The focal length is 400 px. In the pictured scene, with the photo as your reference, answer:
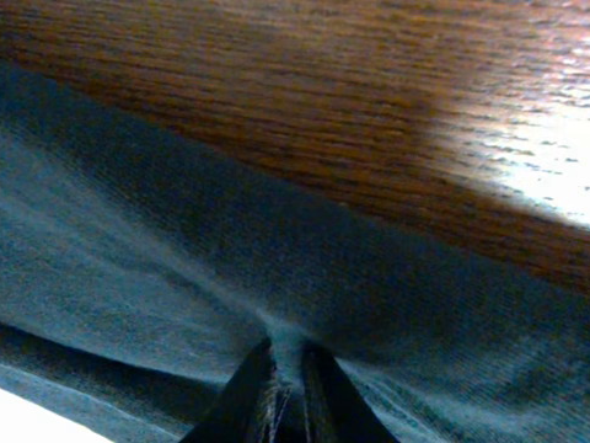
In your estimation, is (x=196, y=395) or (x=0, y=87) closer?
(x=0, y=87)

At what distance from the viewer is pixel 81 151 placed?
0.073 metres

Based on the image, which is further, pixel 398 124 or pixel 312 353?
pixel 312 353

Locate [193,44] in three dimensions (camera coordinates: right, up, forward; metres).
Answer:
(-0.016, 0.028, 0.062)

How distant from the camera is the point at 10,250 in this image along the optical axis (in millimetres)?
98

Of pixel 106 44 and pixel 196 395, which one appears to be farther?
pixel 196 395

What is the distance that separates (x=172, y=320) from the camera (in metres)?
0.097

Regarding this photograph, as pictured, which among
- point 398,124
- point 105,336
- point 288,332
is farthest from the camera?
point 105,336

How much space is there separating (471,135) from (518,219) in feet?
0.055

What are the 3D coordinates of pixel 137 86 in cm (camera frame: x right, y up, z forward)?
(-2.8, 2.4, 6.9)

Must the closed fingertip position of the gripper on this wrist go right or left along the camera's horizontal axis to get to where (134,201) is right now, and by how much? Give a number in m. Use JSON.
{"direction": "left", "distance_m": 0.029}

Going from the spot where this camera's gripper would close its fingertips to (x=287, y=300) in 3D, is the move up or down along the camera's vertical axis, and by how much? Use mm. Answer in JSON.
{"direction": "up", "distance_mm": 19}

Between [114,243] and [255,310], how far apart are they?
0.034 meters

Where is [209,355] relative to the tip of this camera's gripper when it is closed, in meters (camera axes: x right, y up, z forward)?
(-0.020, 0.001, 0.005)

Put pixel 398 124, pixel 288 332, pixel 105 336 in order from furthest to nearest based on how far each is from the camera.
1. pixel 105 336
2. pixel 288 332
3. pixel 398 124

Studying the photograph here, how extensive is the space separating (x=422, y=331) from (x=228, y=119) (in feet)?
0.169

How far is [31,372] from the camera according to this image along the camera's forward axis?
4.72 inches

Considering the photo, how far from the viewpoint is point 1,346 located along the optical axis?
0.394 feet

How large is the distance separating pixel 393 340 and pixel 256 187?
0.127 ft

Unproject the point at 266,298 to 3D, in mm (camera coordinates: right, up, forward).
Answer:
(-6, -15, 78)

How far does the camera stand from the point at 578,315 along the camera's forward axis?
68 millimetres

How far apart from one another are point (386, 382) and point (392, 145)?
0.049 m

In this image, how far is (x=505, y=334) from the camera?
0.229 feet

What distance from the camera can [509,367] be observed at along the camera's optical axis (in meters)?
0.072

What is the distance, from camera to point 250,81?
0.064m

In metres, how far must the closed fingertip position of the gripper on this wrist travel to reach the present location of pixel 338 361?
0.017

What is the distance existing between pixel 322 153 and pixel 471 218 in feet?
0.089
